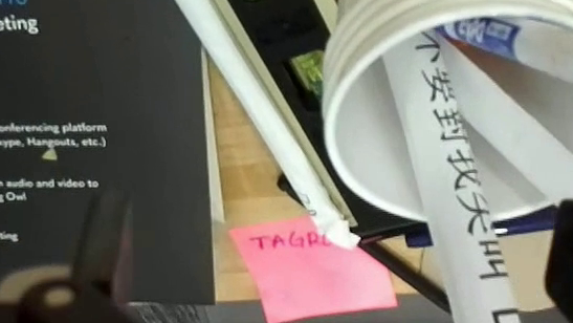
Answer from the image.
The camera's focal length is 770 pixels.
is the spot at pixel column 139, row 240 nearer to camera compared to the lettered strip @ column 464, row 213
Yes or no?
No

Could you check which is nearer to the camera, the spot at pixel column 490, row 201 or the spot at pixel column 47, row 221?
The spot at pixel column 490, row 201

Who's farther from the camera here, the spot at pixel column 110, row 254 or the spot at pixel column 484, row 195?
The spot at pixel column 484, row 195

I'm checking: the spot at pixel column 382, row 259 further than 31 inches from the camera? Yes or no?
No

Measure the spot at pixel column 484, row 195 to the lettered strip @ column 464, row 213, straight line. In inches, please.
0.7 inches

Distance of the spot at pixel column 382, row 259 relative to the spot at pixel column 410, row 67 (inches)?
7.6 inches

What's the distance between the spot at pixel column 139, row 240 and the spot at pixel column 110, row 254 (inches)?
9.2 inches

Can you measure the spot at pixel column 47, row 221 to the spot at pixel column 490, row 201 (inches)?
8.2 inches

